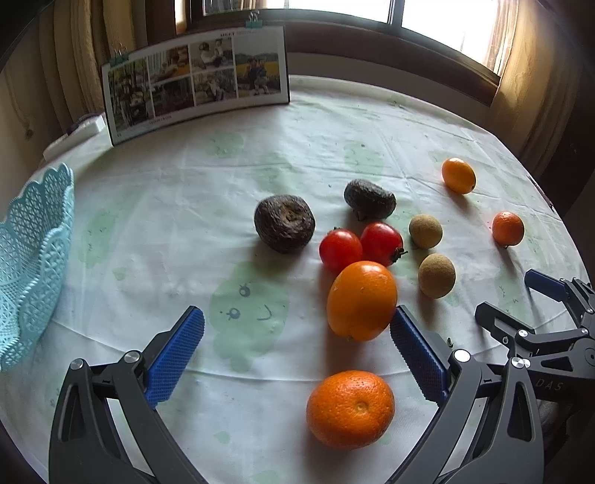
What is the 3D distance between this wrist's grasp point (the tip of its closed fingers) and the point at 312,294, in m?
0.012

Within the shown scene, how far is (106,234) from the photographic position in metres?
0.148

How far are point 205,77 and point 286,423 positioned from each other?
39.1cm

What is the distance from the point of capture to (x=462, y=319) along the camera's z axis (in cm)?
12.3

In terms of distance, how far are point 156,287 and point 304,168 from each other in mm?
160

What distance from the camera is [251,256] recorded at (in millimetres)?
144

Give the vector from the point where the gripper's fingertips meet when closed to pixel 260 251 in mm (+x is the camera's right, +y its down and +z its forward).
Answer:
(-22, -30, 16)

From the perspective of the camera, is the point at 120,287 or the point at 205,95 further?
the point at 205,95

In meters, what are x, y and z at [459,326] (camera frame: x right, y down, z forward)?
(0.113, 0.056, 0.120)

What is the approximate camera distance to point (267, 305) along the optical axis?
126mm

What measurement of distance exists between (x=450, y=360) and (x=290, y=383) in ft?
0.251

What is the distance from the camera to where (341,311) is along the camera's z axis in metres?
0.100

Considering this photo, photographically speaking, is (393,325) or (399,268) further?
(399,268)

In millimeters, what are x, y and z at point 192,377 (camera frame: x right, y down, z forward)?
(-55, 71, 98)

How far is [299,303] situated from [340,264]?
33mm

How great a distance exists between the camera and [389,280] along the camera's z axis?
0.103 m

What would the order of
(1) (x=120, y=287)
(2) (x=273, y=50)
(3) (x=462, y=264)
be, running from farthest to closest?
(2) (x=273, y=50)
(3) (x=462, y=264)
(1) (x=120, y=287)

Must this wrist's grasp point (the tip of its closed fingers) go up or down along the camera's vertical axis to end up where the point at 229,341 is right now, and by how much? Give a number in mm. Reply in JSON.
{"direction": "down", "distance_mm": 18}

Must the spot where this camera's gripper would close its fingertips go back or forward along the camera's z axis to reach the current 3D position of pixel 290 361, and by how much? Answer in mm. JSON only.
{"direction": "back", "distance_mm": 22}

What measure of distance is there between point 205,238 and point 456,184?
0.248 m

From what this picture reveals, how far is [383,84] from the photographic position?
0.563m

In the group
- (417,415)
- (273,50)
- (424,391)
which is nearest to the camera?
(424,391)

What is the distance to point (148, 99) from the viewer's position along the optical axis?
0.765 ft

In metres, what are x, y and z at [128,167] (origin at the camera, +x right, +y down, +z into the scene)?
(-0.198, -0.091, 0.207)

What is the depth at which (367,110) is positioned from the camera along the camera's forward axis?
0.318 metres

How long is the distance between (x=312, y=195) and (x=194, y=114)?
0.242 m

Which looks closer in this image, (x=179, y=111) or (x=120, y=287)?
(x=120, y=287)
